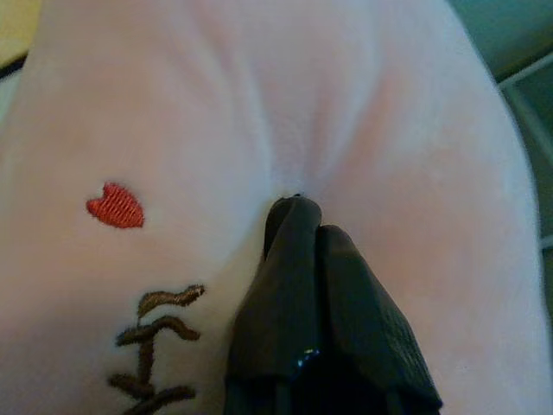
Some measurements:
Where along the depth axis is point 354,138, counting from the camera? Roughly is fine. Around 11cm
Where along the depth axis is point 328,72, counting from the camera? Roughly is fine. Around 11cm
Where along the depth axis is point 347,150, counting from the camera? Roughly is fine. Around 11cm
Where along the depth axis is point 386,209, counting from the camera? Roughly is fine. Around 11cm
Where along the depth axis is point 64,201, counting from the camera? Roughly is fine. Around 7cm
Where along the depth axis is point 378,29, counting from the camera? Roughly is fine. Around 12cm
